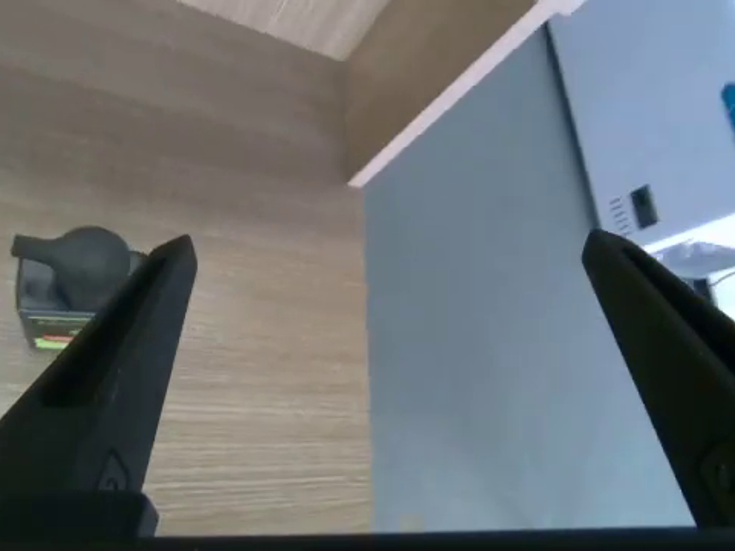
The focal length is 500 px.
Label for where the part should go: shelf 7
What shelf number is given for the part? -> The part should go on shelf 7.
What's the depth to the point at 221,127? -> 436 mm
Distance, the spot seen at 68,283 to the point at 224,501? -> 194 mm
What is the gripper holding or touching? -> Nothing.
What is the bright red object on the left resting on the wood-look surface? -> It's dark grey or black, not bright red.
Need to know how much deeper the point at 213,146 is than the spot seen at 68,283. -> 197 mm
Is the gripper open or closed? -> It is open.
